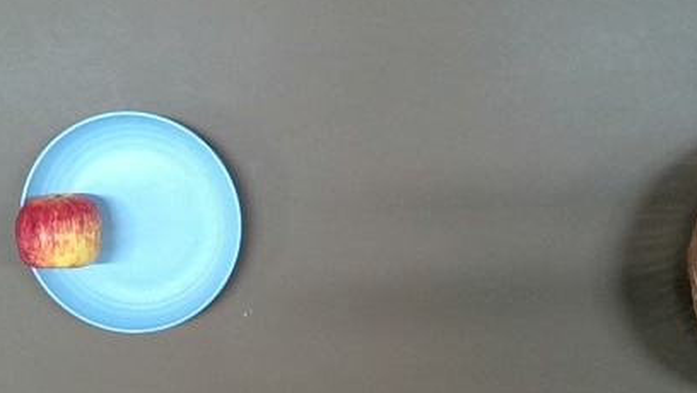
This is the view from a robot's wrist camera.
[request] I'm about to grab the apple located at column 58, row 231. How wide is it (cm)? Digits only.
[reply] 7.0
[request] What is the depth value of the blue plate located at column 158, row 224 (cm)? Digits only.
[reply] 61.1
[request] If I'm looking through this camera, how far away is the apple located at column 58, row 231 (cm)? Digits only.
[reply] 54.8
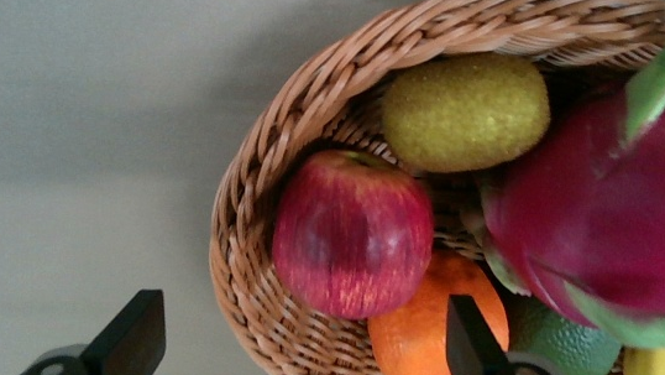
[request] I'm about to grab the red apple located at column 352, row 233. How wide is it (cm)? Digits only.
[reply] 6.7
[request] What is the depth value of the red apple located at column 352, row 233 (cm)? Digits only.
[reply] 18.4
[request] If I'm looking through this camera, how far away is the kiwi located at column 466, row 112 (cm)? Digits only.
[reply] 17.8
